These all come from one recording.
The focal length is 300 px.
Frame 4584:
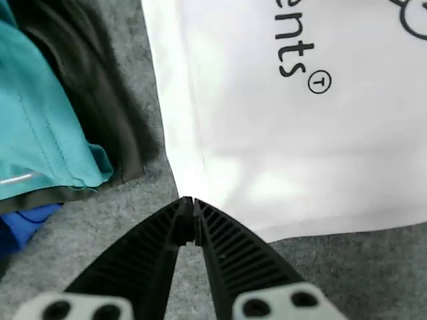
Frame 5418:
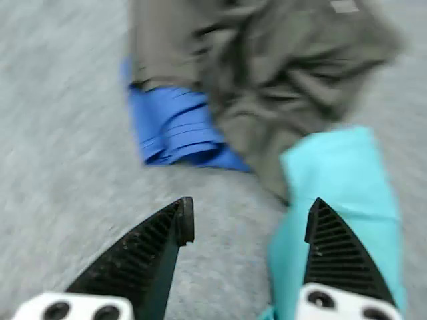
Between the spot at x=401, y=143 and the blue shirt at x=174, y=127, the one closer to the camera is the blue shirt at x=174, y=127.
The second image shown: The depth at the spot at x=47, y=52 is 11.4 in.
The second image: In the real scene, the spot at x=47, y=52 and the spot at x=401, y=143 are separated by 14.2 in, point to point.
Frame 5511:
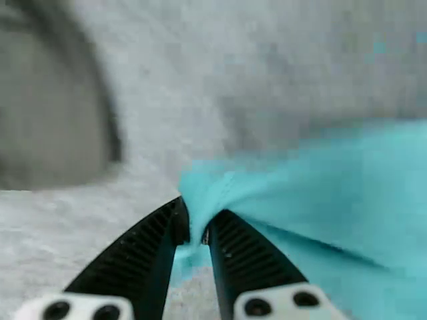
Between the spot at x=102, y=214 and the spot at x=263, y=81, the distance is 4.6 in.
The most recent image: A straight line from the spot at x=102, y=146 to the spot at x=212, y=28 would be 3.1 in long.
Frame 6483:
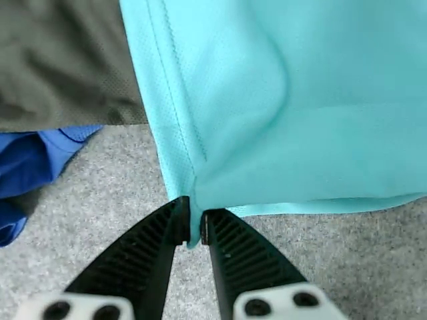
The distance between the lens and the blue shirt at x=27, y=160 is 5.7 in.
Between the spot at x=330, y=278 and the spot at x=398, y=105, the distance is 3.9 in.
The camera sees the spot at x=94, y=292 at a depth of 3.1 in.
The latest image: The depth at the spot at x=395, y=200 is 6.1 in.
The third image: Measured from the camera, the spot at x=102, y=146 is 6.1 in away.
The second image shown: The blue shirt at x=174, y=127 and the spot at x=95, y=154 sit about 3.0 in from each other.
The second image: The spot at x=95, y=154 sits 10.8 in from the camera.
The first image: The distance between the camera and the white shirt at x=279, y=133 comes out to 6.4 in.
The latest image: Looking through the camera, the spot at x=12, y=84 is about 5.5 in away.
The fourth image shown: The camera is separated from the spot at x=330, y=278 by 6.8 in.
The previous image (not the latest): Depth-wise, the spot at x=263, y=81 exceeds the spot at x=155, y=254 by 2.2 in.
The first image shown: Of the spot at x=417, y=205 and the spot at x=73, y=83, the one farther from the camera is the spot at x=417, y=205.
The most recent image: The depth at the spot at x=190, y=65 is 5.6 in.
